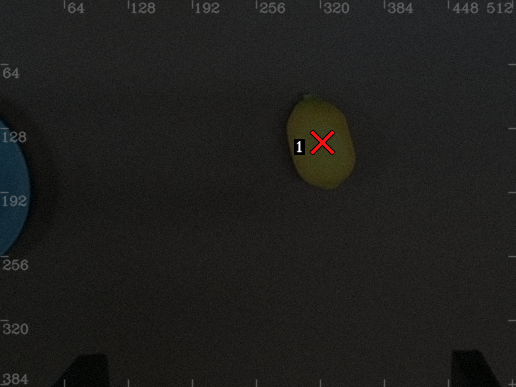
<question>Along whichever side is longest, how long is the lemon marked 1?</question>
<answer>About 9.6cm.</answer>
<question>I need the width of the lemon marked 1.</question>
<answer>About 6.2cm.</answer>
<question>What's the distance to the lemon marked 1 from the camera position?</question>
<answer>About 53.1cm.</answer>
